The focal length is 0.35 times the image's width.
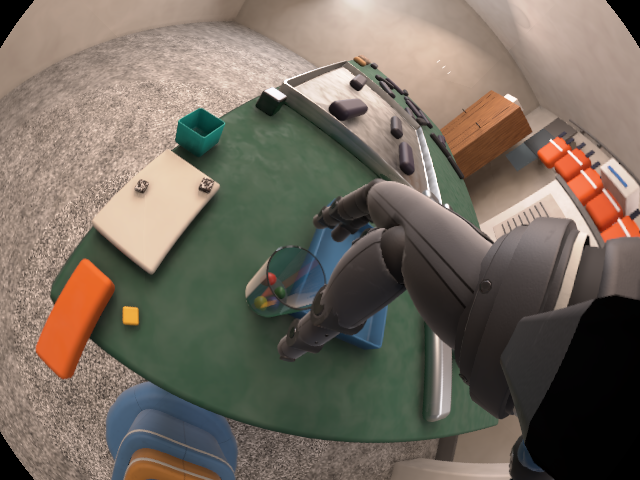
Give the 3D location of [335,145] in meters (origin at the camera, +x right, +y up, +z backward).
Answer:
(0.041, 0.250, -0.559)

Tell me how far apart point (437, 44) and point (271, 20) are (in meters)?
3.080

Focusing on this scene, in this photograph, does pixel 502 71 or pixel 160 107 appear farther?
pixel 502 71

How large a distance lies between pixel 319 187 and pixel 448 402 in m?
0.536

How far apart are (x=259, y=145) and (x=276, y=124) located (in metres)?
0.101

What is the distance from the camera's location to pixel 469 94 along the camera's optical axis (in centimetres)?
290.7

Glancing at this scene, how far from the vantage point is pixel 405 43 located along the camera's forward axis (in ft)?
8.664

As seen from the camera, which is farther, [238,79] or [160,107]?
[238,79]

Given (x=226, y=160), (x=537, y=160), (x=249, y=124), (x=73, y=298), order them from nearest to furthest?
(x=73, y=298) → (x=226, y=160) → (x=249, y=124) → (x=537, y=160)

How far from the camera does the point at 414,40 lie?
2.542m

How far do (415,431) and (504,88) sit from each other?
16.599 ft

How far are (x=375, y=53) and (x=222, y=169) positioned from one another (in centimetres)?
430.0

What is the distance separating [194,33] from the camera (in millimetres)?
1885

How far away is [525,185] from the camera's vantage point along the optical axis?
2304 millimetres

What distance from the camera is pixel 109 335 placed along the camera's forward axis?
15.0cm

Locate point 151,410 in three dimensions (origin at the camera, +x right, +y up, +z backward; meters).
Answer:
(-0.590, -0.597, -0.464)

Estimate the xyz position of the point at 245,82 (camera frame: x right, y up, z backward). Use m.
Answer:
(-0.805, 1.701, -1.922)

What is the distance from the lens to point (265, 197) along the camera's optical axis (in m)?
0.355

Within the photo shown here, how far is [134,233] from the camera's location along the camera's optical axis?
198mm

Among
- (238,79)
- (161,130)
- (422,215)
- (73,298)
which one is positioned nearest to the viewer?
(422,215)

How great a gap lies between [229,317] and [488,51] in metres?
4.952

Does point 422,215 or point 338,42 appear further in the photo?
point 338,42

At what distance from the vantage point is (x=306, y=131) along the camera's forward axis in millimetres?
512
